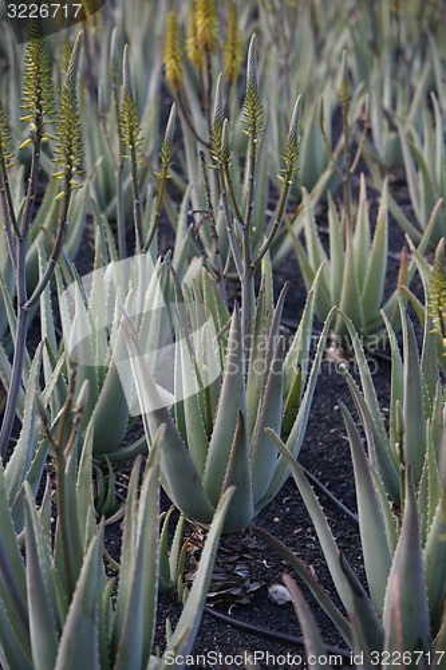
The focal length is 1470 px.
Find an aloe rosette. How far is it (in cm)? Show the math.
Location: (232, 412)
Edges: (194, 519), (269, 278)
Apparent size = sqrt((269 - 194)^2 + (519 - 278)^2) = 252 px
Physical size: about 58.5 cm
Distance from the camera = focal length * physical size / apparent size = 1470 * 58.5 / 252 = 341.2 cm
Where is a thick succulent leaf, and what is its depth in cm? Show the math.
Location: (141, 571)
Edges: (133, 665), (160, 429)
Apparent size = sqrt((160 - 133)^2 + (665 - 429)^2) = 238 px
Physical size: about 44.9 cm
Distance from the camera = focal length * physical size / apparent size = 1470 * 44.9 / 238 = 277.3 cm
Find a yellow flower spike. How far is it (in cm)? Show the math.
Location: (173, 52)
Edges: (172, 12), (174, 87)
Apparent size = sqrt((174 - 172)^2 + (87 - 12)^2) = 75 px
Physical size: about 23.0 cm
Distance from the camera = focal length * physical size / apparent size = 1470 * 23.0 / 75 = 450.8 cm
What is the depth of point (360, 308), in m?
4.57
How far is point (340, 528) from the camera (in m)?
3.86
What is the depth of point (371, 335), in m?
4.68
